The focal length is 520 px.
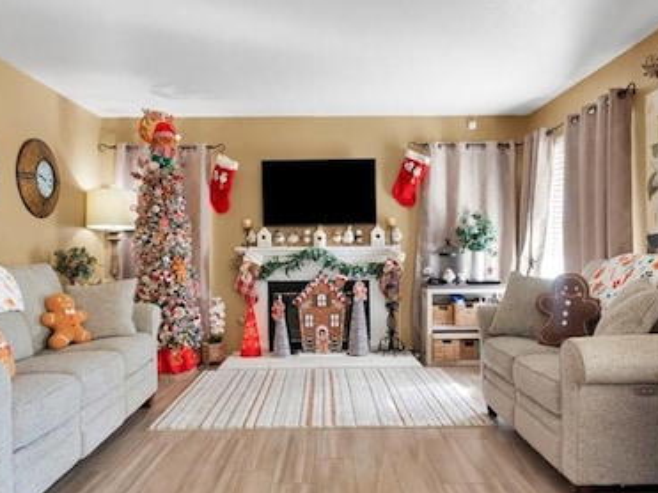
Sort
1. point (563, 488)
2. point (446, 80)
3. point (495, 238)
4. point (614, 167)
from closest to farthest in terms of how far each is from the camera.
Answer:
point (563, 488) → point (614, 167) → point (446, 80) → point (495, 238)

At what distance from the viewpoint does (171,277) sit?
4.71 m

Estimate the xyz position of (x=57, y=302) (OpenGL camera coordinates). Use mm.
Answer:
(-1798, -374, -3431)

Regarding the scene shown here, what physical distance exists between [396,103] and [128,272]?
3249mm

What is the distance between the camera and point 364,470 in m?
2.59

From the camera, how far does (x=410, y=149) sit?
5.34m

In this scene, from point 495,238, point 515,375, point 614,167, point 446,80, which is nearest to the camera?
point 515,375

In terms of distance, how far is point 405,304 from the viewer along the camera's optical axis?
18.1 feet

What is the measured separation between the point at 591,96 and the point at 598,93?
0.36ft

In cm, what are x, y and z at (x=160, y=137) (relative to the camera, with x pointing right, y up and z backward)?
(-150, 96, -466)

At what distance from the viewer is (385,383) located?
434 centimetres

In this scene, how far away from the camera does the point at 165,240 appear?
473cm

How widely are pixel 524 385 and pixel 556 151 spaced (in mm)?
2968

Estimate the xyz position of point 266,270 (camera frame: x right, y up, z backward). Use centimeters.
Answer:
(-65, -26, -541)

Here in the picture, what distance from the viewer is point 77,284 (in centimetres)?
450

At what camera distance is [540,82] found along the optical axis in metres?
4.47

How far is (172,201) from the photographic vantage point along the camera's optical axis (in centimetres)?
480

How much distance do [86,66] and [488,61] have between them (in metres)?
3.02

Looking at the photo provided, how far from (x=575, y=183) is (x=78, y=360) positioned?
389 centimetres

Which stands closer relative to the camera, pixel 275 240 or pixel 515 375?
pixel 515 375

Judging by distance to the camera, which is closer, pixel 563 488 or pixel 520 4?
pixel 563 488

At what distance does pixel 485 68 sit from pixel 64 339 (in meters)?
3.61
